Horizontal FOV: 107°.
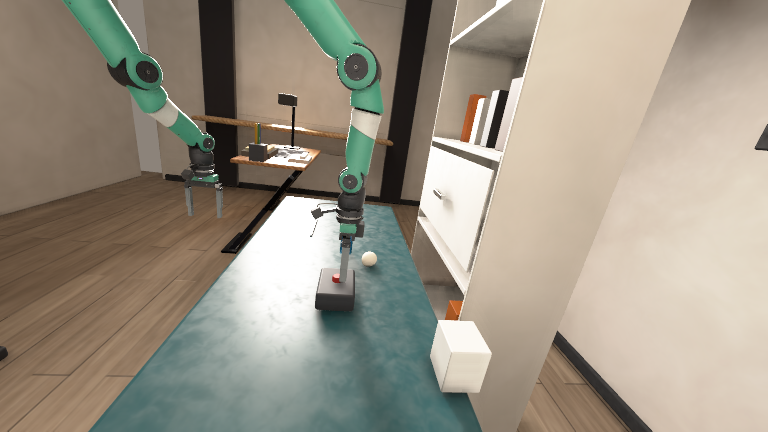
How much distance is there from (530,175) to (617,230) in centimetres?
121.8

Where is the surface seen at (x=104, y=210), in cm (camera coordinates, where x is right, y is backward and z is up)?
(-276.8, -282.0, 5.4)

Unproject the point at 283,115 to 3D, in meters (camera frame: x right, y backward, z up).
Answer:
(-1.375, -3.897, 1.375)

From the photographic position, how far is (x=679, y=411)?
1.172 m

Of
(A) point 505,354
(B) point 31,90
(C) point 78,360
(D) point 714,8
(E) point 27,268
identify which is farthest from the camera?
(B) point 31,90

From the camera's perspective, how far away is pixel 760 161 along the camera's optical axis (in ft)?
3.316

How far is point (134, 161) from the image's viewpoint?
12.694 feet

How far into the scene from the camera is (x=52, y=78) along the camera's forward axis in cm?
272.7

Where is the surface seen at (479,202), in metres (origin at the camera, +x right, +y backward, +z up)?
(0.255, -0.761, 0.036)

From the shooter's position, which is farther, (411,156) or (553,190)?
(411,156)

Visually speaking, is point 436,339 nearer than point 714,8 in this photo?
Yes

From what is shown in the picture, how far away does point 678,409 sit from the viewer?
1.176m

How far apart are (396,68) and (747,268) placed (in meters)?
3.740

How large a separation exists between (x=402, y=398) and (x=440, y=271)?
102.1 cm

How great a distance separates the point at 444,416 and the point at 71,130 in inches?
170.88

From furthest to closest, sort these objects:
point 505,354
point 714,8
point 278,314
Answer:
1. point 714,8
2. point 505,354
3. point 278,314

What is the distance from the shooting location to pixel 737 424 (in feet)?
3.295

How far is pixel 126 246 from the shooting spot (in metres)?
2.257

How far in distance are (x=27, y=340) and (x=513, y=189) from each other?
2.226m

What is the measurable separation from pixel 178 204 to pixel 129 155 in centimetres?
134.9

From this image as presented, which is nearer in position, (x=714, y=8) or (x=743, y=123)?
(x=743, y=123)

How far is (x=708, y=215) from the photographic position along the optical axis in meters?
1.141

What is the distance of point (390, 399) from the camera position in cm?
52.4
